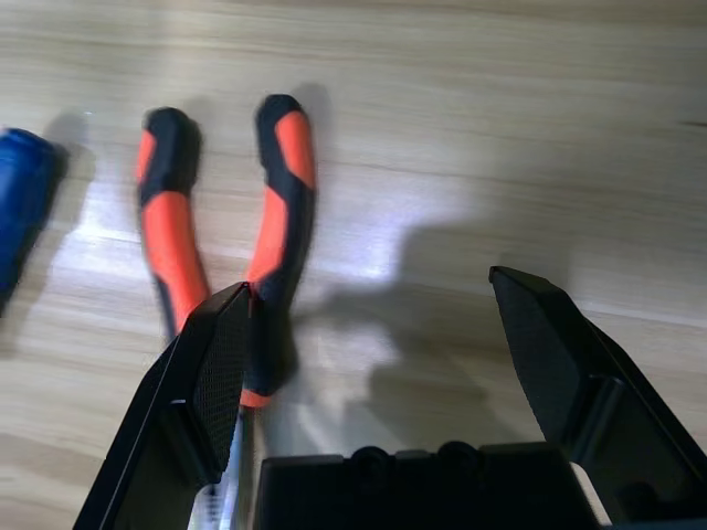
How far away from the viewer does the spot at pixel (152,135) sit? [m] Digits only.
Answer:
0.152
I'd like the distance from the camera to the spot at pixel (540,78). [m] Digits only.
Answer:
0.144
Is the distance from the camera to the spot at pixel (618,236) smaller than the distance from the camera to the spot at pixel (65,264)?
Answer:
Yes
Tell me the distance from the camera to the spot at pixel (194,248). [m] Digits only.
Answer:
0.156
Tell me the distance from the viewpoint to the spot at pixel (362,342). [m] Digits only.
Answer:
0.153
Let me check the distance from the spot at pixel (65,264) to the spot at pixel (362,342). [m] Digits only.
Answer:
0.121
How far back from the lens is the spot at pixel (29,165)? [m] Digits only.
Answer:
0.160
